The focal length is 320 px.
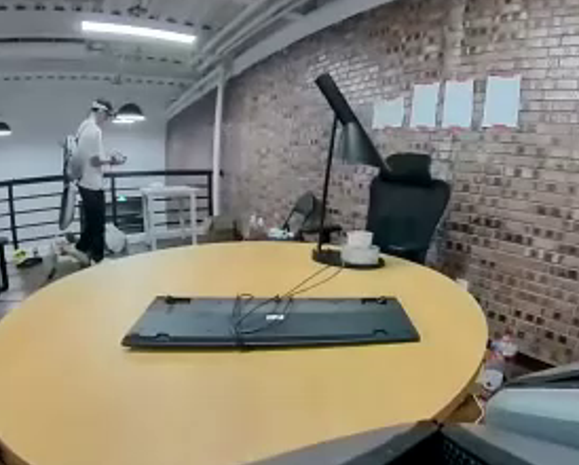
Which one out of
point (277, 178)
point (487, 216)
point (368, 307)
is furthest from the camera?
point (277, 178)

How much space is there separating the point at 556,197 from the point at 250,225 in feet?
12.22

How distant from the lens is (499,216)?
1.48 meters

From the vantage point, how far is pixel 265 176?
4041 millimetres

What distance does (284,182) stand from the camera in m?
3.64

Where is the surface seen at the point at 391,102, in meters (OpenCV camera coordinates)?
(0.675, -0.960, 2.185)

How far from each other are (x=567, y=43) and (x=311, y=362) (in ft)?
6.13

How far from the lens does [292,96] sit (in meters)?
3.44

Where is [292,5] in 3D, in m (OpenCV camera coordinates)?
(-0.132, -2.171, 2.922)

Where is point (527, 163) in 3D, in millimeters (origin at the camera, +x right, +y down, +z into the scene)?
(1182, -403, 1327)

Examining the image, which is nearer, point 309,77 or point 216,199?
point 309,77

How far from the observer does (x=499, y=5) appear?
1.40m

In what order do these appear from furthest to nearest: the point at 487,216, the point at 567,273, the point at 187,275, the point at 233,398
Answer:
the point at 487,216 → the point at 567,273 → the point at 187,275 → the point at 233,398

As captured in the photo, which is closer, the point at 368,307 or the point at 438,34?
the point at 368,307

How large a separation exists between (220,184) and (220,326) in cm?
517.0

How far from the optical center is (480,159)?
5.179 ft

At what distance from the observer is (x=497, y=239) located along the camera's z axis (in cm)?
149.9

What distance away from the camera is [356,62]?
253.3 cm

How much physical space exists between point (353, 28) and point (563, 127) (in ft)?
6.66

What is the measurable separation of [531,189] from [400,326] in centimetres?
139.6

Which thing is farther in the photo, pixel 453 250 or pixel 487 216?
pixel 453 250

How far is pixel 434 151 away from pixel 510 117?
547 mm

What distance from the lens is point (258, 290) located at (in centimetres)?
70.8
